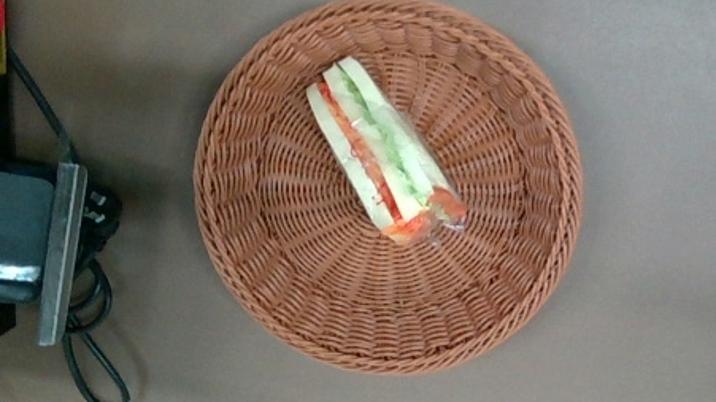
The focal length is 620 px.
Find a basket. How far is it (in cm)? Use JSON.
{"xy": [261, 288], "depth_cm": 50.3}
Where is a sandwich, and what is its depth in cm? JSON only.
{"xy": [383, 153], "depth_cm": 41.6}
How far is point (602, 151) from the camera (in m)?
0.501
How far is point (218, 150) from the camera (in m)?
0.461
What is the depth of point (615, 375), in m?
0.558
